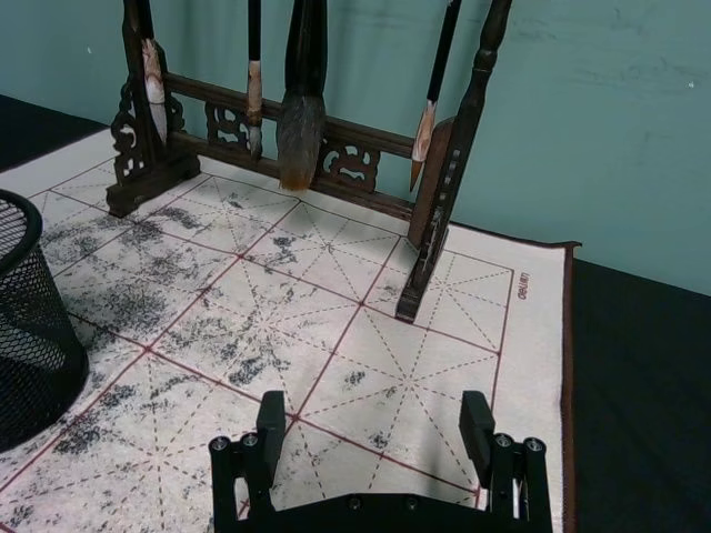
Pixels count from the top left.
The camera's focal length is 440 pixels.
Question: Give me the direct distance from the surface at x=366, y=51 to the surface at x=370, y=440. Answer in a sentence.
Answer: It's about 30.7 cm.

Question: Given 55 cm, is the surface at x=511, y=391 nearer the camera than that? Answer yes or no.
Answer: yes

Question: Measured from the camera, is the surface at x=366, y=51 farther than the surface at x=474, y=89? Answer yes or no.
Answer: yes

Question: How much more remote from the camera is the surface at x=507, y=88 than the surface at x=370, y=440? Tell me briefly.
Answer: 11.5 cm farther.

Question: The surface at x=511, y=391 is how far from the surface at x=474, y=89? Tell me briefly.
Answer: approx 18.2 cm

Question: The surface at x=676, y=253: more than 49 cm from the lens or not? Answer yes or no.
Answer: no

